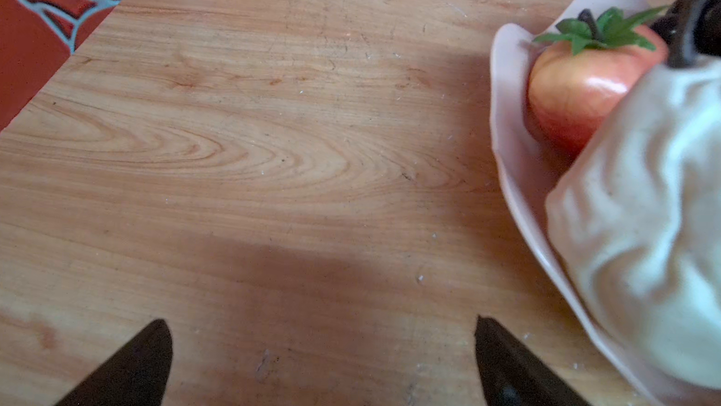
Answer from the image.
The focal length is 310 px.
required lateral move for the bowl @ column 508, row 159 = Right.
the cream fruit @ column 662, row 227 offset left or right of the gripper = Right 3.5 inches.
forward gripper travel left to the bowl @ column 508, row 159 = 2.2 inches.
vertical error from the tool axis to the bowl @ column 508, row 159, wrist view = Up 1.1 inches.
